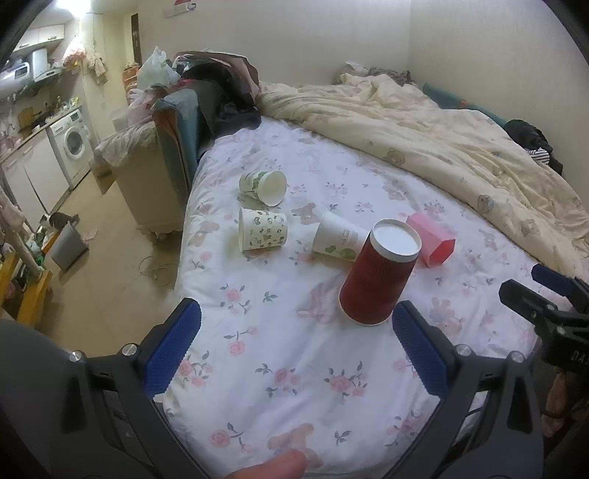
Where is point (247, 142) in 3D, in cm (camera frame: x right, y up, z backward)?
(-14.8, 28.4, -63.6)

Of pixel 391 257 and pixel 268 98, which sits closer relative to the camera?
pixel 391 257

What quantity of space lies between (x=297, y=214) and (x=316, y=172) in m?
0.170

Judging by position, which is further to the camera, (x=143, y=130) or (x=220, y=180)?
(x=143, y=130)

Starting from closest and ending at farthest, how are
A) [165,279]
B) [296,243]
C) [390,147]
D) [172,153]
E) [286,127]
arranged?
[296,243], [172,153], [390,147], [286,127], [165,279]

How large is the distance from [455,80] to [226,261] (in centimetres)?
169.2

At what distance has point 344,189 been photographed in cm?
50.3

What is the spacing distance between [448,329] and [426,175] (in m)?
0.417

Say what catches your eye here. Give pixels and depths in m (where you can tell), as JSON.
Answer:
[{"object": "cream duvet", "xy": [441, 140]}, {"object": "green-leaf cup", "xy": [263, 186], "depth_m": 0.415}, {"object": "flowered bed sheet", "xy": [279, 353], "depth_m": 0.237}, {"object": "red ribbed cup", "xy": [377, 275], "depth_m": 0.230}, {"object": "pink hexagonal cup", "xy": [433, 241], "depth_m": 0.325}, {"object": "grey bin", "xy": [68, 244]}]

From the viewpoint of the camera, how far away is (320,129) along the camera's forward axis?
0.716 metres

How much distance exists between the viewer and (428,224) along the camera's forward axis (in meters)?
0.348

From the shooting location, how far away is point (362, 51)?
1.208m

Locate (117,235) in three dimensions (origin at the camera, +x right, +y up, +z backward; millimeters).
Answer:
(-1043, 3, -1020)

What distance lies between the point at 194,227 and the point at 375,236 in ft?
1.019

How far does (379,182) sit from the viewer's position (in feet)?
1.757

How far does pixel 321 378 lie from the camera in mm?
221

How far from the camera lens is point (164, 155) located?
0.485 meters

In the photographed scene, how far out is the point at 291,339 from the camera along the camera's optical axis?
25.4 centimetres
